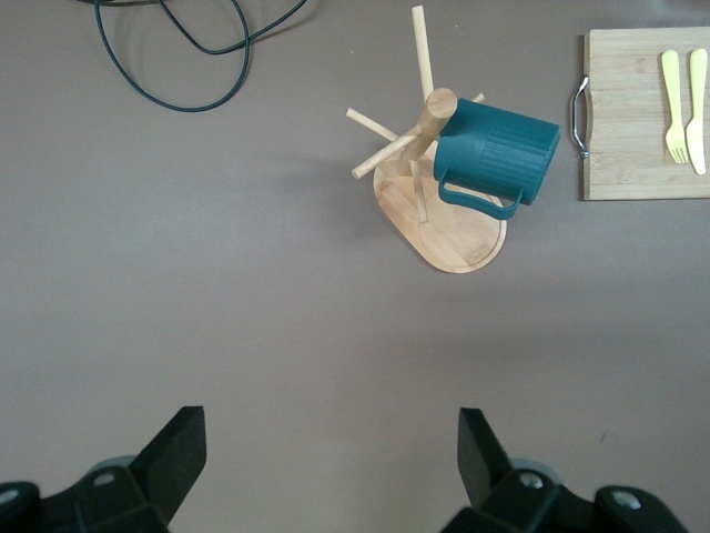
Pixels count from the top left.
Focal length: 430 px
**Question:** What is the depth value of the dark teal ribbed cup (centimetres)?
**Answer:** 38.5 centimeters

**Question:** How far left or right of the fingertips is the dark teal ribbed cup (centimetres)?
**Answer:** 13.4 centimeters to the right

